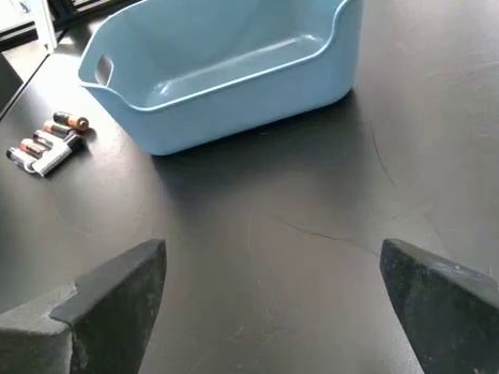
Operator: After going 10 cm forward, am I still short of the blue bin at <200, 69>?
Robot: yes
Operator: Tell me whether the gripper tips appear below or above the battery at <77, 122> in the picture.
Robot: below
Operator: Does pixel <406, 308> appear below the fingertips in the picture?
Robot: yes
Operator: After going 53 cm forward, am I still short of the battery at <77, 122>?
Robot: no
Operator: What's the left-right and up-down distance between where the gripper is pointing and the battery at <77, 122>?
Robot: 17.3 cm to the left, 0.3 cm up
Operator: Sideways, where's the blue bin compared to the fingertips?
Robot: 5.2 cm to the left
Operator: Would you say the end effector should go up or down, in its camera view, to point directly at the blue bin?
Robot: up
